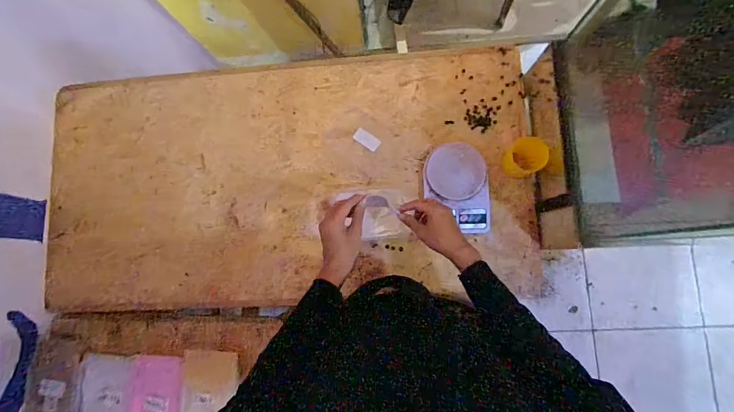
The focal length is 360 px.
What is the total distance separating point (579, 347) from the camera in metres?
1.458

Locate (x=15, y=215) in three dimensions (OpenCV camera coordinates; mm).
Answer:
(-795, 23, 803)

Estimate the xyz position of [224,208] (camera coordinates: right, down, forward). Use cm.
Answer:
(-34.0, 0.7, 85.8)

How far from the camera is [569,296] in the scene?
4.822 ft

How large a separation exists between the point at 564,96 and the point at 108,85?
3.561 feet

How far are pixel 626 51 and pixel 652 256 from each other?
1185mm

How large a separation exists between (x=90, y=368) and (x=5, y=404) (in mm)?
162

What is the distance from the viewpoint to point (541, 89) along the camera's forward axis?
0.818 meters

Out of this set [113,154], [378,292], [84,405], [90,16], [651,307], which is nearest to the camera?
[378,292]

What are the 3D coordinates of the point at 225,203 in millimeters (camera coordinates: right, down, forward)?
(-339, -6, 858)

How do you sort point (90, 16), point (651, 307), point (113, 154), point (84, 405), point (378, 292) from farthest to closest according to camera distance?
point (651, 307), point (90, 16), point (113, 154), point (84, 405), point (378, 292)

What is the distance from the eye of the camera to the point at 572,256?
1.452 m

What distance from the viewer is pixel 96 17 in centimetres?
105.1

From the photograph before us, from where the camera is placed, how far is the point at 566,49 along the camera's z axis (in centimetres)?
65.6

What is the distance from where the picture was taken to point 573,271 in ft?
4.779

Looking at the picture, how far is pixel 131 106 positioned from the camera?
2.995 ft

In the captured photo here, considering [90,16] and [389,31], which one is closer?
[90,16]

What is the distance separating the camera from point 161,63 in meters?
1.244

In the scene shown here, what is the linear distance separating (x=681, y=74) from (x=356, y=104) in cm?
57.8

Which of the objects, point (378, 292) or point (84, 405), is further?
point (84, 405)

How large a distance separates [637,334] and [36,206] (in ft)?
6.768

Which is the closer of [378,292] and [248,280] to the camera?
[378,292]

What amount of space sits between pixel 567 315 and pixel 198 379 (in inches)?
53.21
